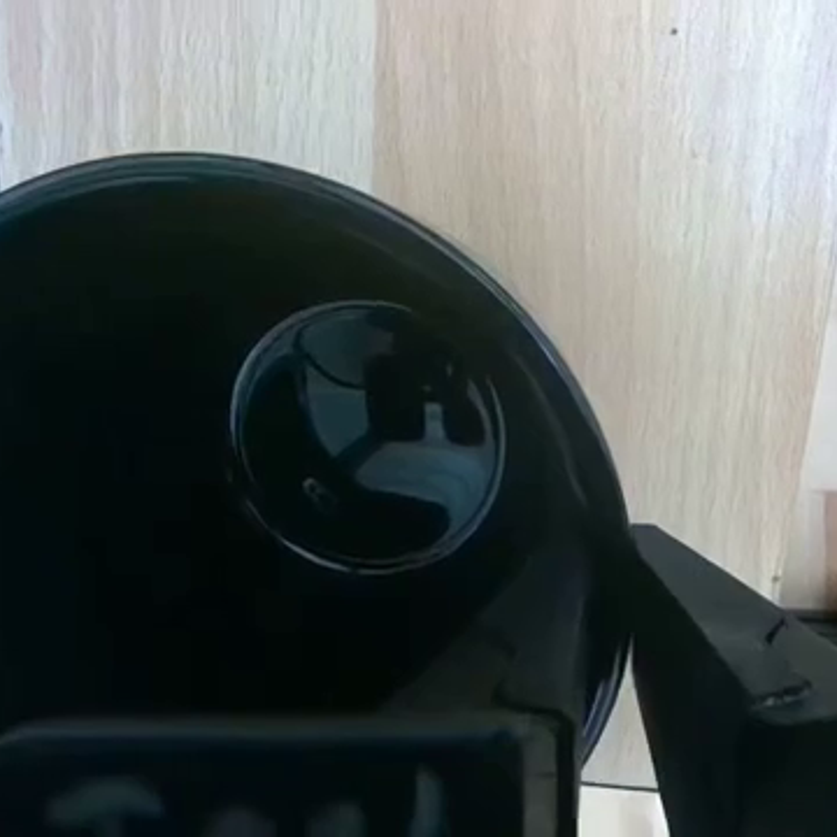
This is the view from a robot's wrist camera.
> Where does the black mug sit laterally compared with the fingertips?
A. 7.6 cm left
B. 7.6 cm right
A.
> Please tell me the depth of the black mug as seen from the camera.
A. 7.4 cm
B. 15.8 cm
B.
